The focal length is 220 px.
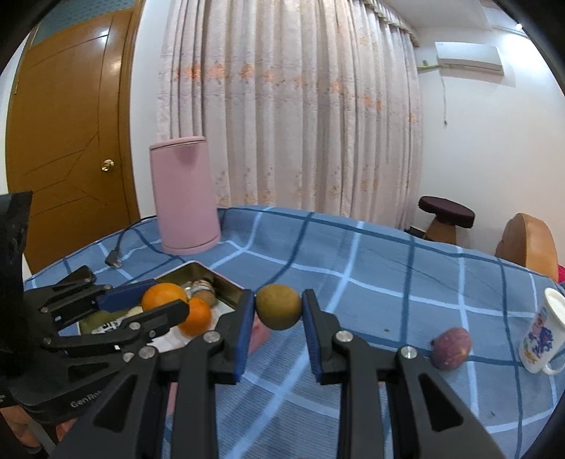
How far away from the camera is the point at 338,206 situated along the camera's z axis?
143.9cm

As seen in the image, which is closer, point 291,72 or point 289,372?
point 289,372

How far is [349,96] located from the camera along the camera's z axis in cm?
118.7

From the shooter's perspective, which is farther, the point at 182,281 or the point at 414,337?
the point at 182,281

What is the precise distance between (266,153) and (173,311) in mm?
1129

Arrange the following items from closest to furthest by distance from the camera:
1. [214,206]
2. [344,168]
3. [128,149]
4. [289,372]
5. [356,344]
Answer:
1. [356,344]
2. [289,372]
3. [214,206]
4. [128,149]
5. [344,168]

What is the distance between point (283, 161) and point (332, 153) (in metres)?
0.35

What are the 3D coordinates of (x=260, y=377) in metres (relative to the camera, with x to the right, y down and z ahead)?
(-0.015, 0.134, 0.185)

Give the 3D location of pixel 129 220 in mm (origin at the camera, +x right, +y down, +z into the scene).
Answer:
(-772, -112, 954)

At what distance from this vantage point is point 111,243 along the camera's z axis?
0.40 meters

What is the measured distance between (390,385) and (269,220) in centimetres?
40.3

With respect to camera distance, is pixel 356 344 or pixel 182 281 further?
pixel 182 281

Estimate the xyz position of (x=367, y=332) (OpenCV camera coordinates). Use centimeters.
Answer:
(11.1, 10.9, 22.9)

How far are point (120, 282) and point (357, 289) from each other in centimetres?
40.1

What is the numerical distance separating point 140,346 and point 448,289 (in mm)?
399

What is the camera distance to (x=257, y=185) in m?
1.17

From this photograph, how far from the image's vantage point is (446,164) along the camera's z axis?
1.71 metres

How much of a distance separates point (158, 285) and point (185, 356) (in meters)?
0.10

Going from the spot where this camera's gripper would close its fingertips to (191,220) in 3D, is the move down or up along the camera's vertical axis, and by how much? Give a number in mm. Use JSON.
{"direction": "up", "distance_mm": 78}

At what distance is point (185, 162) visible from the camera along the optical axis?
0.35 metres

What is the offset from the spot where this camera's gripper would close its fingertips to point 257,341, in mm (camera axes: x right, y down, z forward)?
(-20, 70, 85)

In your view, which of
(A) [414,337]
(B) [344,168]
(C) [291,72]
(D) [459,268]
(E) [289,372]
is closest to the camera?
(E) [289,372]

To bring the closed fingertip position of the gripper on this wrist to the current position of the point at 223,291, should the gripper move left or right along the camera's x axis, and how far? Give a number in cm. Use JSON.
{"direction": "left", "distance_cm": 7.1}

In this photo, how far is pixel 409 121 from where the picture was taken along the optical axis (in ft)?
5.34

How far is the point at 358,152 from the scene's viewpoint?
4.703ft

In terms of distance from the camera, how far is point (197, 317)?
221 millimetres

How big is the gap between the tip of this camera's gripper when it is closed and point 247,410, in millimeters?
119
